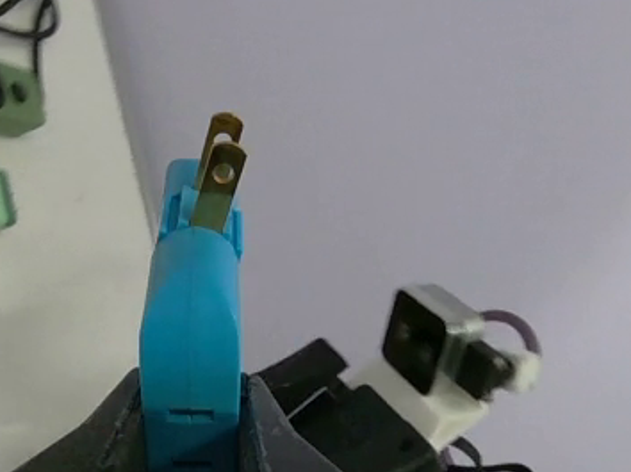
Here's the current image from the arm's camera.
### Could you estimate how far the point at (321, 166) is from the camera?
76.4 cm.

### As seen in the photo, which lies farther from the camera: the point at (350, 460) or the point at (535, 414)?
The point at (535, 414).

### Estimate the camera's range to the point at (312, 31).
76.3 cm.

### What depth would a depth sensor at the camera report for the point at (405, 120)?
74.5 cm.

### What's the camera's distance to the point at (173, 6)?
79.7 cm.

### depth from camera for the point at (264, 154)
77.7 cm.

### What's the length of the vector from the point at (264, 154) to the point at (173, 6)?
19.9 cm.

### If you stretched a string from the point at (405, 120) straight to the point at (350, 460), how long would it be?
51.3 cm.

